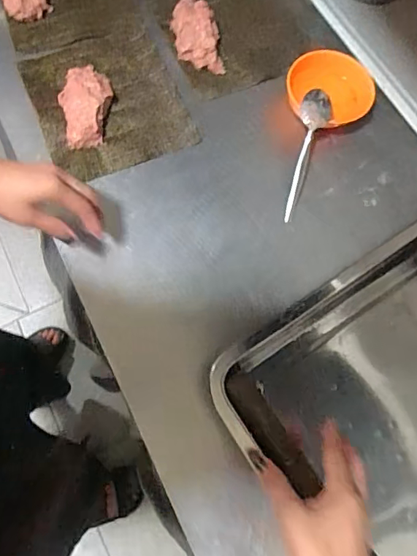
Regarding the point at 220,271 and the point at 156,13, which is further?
the point at 156,13

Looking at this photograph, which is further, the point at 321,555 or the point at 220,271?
the point at 220,271

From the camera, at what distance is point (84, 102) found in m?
0.562

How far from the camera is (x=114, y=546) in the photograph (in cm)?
126.4

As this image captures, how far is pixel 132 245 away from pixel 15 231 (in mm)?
932

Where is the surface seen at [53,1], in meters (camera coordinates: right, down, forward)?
(-0.226, -0.408, 0.622)

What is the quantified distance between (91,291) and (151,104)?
0.260m

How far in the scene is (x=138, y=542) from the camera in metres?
1.265

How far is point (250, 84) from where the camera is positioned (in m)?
0.638

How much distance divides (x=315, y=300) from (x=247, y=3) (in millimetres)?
450

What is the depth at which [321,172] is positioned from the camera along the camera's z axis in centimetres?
62.2

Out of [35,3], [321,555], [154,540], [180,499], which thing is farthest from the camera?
[154,540]

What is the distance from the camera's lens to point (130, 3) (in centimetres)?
64.3

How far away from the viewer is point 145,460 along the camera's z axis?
1.253 metres

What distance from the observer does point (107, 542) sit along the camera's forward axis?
126.2cm

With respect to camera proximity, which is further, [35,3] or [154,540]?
[154,540]

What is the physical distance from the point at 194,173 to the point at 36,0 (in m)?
0.348

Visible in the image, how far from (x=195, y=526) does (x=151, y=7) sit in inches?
25.51

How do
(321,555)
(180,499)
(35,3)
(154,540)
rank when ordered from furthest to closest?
(154,540)
(35,3)
(180,499)
(321,555)

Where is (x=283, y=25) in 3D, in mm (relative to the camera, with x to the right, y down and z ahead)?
(107, -365, 658)

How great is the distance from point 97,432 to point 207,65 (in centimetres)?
95.9

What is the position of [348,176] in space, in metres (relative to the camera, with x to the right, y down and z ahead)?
(0.173, -0.134, 0.629)

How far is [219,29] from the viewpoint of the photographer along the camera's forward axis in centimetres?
62.7
